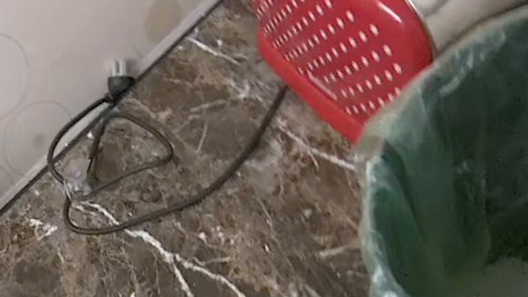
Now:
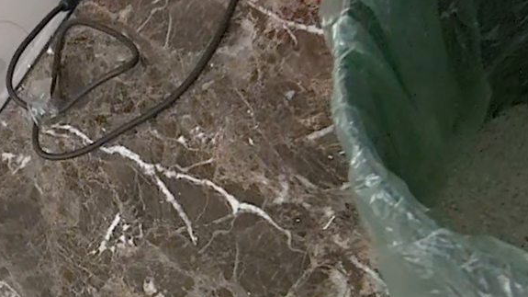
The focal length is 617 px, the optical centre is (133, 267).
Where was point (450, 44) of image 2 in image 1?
[460, 195]
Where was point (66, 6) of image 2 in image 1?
[110, 99]
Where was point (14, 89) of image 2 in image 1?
[52, 163]
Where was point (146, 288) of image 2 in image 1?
out of view
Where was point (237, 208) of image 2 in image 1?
out of view
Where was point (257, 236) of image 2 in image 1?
out of view
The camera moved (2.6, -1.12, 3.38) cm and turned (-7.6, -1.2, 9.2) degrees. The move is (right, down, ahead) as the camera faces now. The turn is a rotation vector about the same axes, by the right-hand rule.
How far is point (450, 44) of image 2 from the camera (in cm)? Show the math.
Match in image 1: (460, 195)
Lens distortion: small, but non-square pixels can throw off triangulation
Depth ≈ 32.5 cm
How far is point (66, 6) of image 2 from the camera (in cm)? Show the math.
Match in image 1: (110, 99)
Lens distortion: small, but non-square pixels can throw off triangulation
Depth ≈ 71.2 cm
